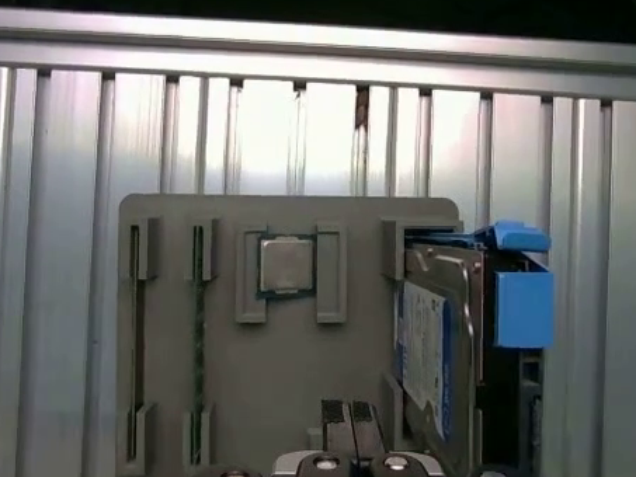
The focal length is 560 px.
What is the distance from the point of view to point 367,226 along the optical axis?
342 millimetres

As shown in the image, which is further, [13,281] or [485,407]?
[13,281]

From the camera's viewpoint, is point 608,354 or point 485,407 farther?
point 608,354

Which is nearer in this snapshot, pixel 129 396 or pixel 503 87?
pixel 129 396

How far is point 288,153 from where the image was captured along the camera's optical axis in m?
0.348

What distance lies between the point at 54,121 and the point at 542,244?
11.60 inches

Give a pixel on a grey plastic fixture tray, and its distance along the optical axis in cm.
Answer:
(170,331), 33.8 cm

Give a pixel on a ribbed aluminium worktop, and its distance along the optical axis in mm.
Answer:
[9, 288], 340 mm

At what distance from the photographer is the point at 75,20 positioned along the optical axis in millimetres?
337

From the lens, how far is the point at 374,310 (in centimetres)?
34.3

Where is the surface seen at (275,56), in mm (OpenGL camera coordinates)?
(-27, 115, -346)

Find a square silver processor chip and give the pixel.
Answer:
[287, 264]

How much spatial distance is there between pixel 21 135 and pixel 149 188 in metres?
0.085

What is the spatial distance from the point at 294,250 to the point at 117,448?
0.151m

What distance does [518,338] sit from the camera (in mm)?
192

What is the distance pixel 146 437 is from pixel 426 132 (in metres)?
0.249

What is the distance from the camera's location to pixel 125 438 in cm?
31.7

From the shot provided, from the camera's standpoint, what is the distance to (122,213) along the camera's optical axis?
1.101 ft

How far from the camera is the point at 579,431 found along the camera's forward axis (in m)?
0.359

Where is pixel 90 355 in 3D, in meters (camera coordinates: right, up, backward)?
(-0.141, -0.072, -0.345)
